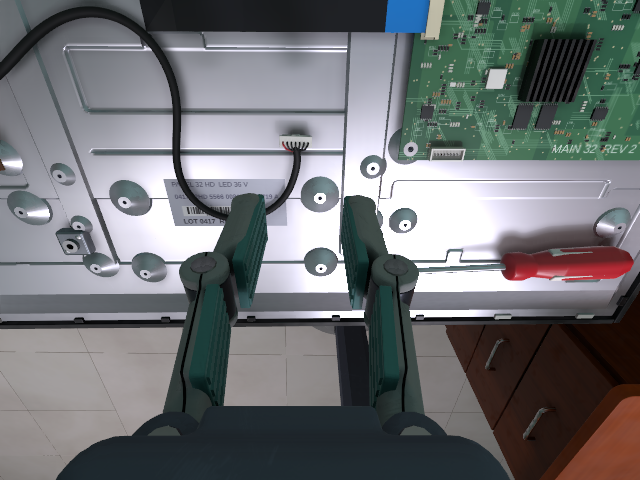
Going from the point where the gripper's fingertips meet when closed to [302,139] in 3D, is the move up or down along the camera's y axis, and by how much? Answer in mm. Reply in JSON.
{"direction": "up", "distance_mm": 60}

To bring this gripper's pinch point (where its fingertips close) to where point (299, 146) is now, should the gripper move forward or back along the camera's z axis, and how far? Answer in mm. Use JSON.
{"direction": "forward", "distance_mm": 62}

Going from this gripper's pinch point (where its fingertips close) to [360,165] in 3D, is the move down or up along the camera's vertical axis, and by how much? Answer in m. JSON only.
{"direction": "up", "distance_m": 0.048}

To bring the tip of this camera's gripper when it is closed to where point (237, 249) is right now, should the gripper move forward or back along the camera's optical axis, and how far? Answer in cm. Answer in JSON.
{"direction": "back", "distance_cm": 2.7}

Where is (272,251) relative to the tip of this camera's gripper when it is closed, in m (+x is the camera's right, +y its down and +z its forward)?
(-0.030, 0.010, 0.116)

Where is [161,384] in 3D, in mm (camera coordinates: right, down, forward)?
(-695, 633, 1421)

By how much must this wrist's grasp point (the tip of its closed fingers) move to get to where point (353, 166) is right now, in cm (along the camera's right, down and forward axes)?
(2.9, -4.8, 7.9)

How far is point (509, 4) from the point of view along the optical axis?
16.7 cm

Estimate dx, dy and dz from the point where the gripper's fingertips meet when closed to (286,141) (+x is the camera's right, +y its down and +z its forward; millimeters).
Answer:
(-14, -59, 62)

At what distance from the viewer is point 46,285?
0.26 m

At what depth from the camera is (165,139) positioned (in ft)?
0.68

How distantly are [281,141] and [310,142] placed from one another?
0.70 inches

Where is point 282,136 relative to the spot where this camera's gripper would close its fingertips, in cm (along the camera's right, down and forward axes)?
(-1.6, -6.2, 6.1)

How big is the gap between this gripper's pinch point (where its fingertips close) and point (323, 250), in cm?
11.5

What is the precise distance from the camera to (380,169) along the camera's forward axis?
0.21m

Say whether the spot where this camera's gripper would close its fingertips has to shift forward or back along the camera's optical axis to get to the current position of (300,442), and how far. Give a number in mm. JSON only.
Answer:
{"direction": "back", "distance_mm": 84}

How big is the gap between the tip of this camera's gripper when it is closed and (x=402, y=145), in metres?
0.10

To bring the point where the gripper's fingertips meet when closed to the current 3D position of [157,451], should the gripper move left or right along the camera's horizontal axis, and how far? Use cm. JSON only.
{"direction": "left", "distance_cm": 1.8}
